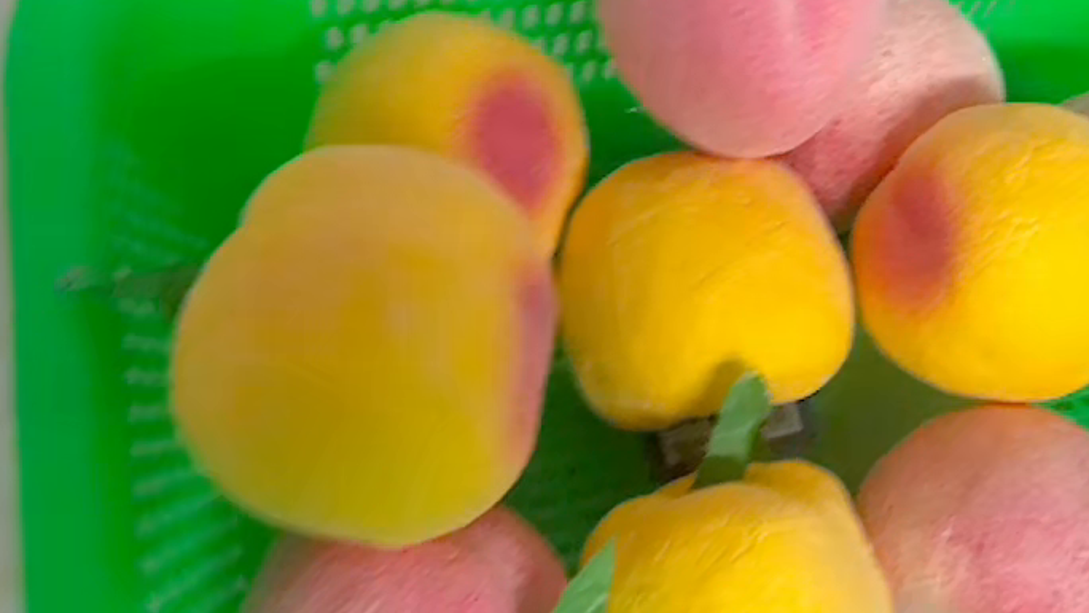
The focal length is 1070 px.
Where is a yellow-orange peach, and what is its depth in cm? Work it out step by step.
Location: (363, 341)
Edge pixels: (182, 304), (547, 380)
Span in the image = sqrt((547 - 182)^2 + (380 - 304)^2) = 373 px
Physical span ≈ 6.8 cm
Depth = focal length * physical span / span in the image = 1070 * 6.8 / 373 = 19.5 cm
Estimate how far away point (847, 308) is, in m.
0.280
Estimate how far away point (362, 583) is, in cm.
21.6
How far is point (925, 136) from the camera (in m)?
0.280
